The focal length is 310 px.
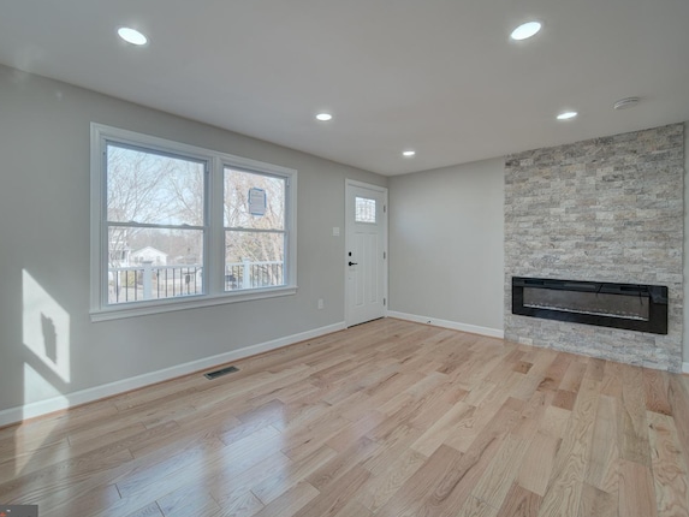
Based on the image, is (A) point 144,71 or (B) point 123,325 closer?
(A) point 144,71

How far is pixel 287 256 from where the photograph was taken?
390 centimetres

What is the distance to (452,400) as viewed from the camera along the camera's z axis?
8.62 feet

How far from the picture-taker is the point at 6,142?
203 cm

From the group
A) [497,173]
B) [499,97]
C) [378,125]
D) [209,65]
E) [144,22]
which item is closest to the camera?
[144,22]

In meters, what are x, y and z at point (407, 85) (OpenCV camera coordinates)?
(0.47, -1.32, 2.36)

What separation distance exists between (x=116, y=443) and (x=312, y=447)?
125 cm

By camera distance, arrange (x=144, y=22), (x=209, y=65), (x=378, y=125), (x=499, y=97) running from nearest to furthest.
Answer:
(x=144, y=22), (x=209, y=65), (x=499, y=97), (x=378, y=125)

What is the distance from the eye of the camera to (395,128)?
10.5ft

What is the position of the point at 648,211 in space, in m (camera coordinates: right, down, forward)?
(3.15, -0.51, 3.40)

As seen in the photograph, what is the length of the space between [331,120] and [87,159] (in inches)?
82.5

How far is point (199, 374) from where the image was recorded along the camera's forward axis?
3.02m

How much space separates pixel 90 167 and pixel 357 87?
2.20m

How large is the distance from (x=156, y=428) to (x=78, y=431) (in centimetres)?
51

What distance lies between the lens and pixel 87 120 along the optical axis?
233 cm

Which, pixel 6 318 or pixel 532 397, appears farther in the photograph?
pixel 532 397

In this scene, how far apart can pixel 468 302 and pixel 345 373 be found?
2377mm

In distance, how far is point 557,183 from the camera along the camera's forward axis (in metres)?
3.88

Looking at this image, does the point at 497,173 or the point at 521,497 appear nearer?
the point at 521,497

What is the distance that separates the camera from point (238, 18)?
1615 mm

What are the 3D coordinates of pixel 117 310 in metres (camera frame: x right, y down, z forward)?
(-1.91, 0.43, 2.54)

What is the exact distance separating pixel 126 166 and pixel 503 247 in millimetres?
4392

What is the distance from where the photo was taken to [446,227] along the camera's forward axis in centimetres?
479
